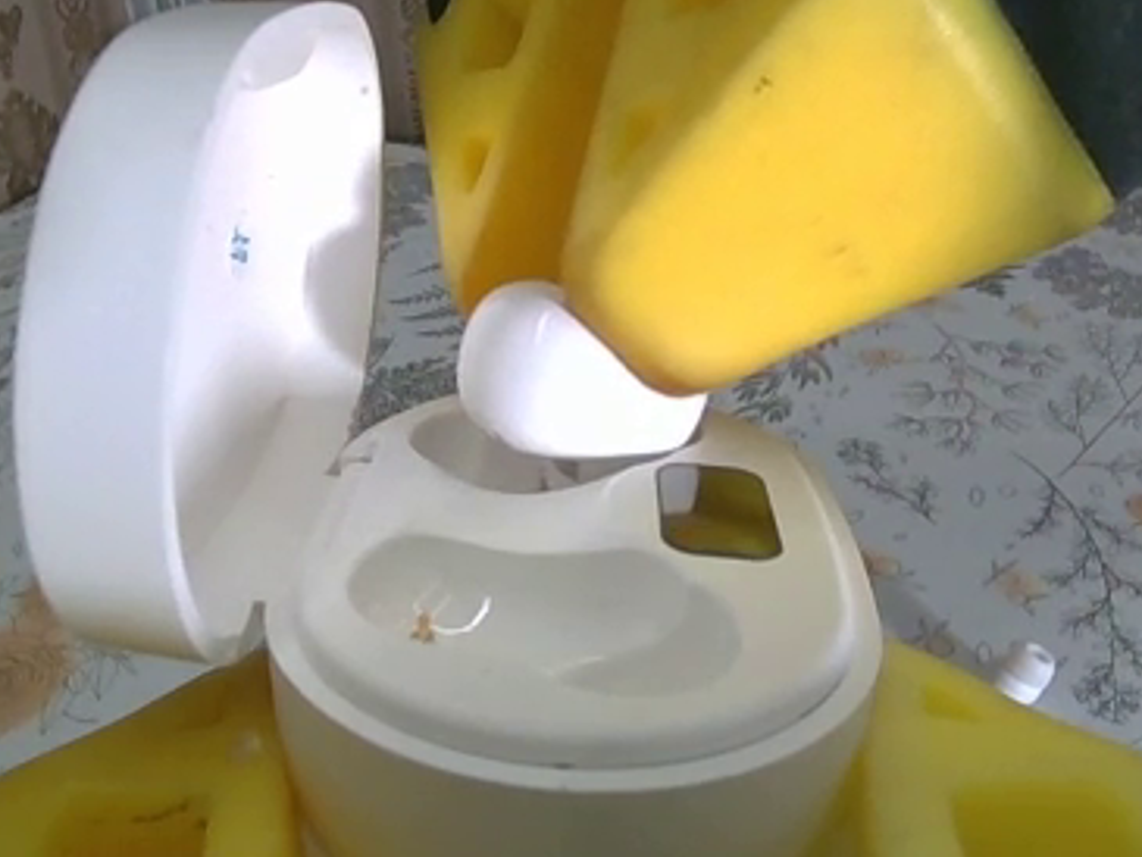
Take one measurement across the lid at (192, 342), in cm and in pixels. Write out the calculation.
Real size ≈ 4.0 cm
Edge pixels: (154, 651), (234, 5)
Size in pixels = √((234 - 154)² + (651 - 5)²) = 651 px
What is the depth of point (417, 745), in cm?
6.4
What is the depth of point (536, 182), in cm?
10.4
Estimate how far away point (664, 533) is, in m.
0.08
